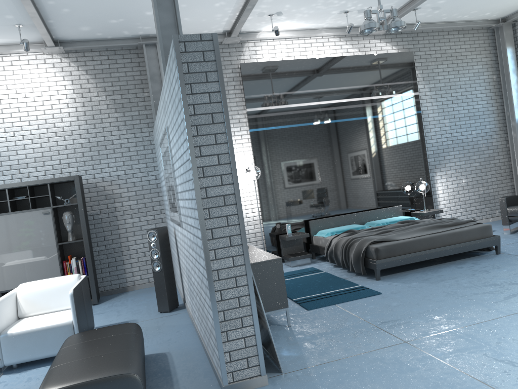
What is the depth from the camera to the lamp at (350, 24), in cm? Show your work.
Edges: (347, 10), (349, 34)
Physical size across the view ~ 38.4 cm
Size in pixels = sqrt((349 - 347)**2 + (34 - 10)**2) = 24 px
Focal length ~ 450 px
Distance from the camera = focal length * physical size / size in pixels = 450 * 38.4 / 24 = 720.0 cm
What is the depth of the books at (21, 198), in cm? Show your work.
Edges: (13, 198), (26, 197)
Physical size across the view ~ 20.0 cm
Size in pixels = sqrt((26 - 13)**2 + (198 - 197)**2) = 13 px
Distance from the camera = focal length * physical size / size in pixels = 450 * 20.0 / 13 = 692.3 cm
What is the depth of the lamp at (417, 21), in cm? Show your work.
Edges: (416, 7), (416, 30)
Physical size across the view ~ 38.4 cm
Size in pixels = 30 - 7 = 23 px
Distance from the camera = focal length * physical size / size in pixels = 450 * 38.4 / 23 = 751.3 cm
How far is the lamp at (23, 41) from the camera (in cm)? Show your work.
Edges: (16, 24), (28, 51)
Physical size across the view ~ 40.5 cm
Size in pixels = sqrt((28 - 16)**2 + (51 - 24)**2) = 30 px
Distance from the camera = focal length * physical size / size in pixels = 450 * 40.5 / 30 = 607.5 cm
